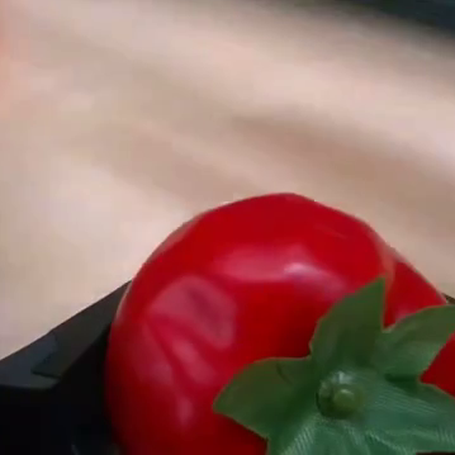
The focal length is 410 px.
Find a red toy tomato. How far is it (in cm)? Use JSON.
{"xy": [249, 273], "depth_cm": 6.9}
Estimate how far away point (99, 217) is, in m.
0.305
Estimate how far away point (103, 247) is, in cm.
29.8
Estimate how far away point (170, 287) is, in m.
0.071
